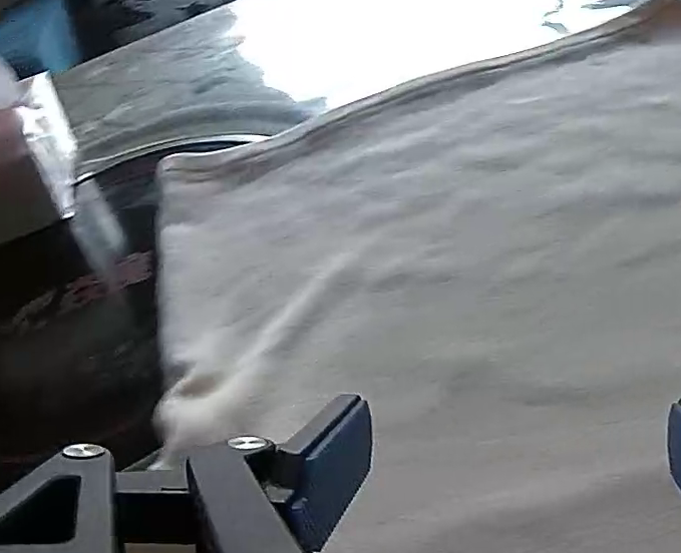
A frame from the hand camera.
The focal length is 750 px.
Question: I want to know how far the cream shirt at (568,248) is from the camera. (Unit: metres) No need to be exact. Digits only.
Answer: 0.24

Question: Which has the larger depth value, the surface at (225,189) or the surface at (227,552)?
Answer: surface at (225,189)

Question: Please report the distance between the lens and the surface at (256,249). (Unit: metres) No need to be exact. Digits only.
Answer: 0.30

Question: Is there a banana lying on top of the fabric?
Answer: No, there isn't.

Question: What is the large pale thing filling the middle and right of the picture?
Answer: It is a piece of cream or off-white cloth with some wrinkles.

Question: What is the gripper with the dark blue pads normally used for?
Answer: It is used for grasping and holding objects.

